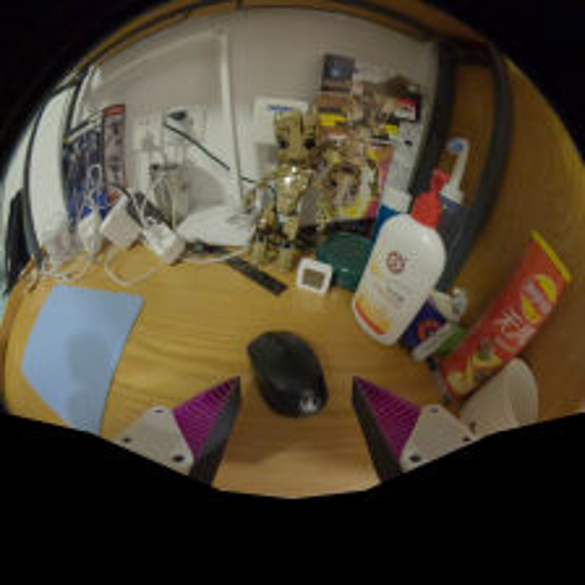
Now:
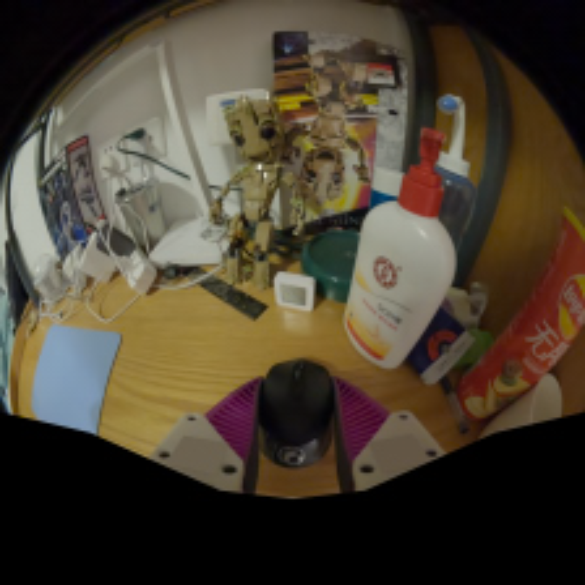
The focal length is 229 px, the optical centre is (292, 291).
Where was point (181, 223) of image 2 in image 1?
[205, 206]
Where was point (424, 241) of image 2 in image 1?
[425, 242]
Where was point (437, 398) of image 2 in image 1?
[424, 373]
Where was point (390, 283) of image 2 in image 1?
[398, 270]
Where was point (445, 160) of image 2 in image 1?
[445, 190]
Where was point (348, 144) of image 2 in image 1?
[367, 164]
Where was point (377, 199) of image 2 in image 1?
[385, 212]
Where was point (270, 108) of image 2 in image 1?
[315, 123]
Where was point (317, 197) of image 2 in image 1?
[333, 203]
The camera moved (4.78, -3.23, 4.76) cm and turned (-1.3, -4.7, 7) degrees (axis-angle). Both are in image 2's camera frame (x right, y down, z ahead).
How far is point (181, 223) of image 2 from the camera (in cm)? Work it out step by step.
In image 1: (205, 206)
Lens distortion: too large to triangulate
Depth by eye ~ 39.1 cm
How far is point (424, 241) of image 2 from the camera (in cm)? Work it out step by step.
In image 1: (425, 242)
Lens distortion: too large to triangulate
Depth by eye ~ 11.4 cm
